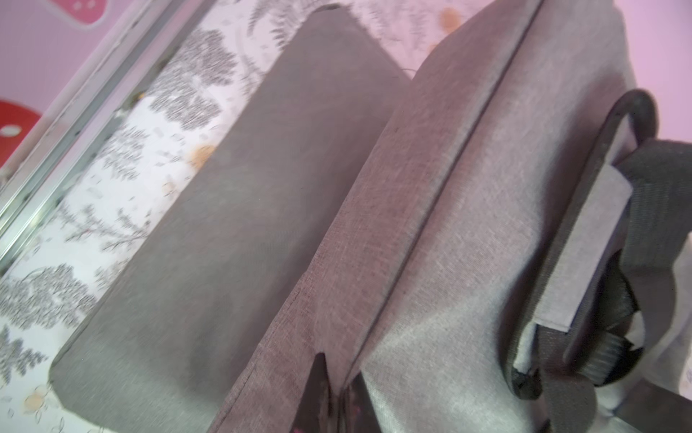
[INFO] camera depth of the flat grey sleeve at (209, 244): 20.4 cm
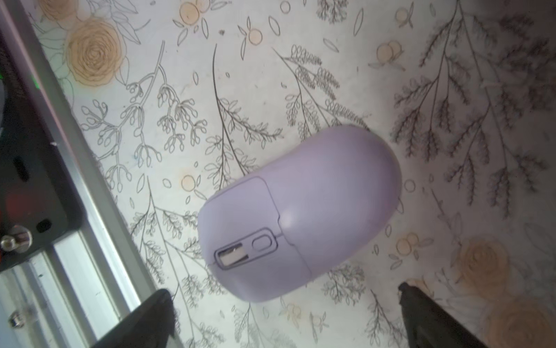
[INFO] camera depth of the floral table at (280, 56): 13.4 cm
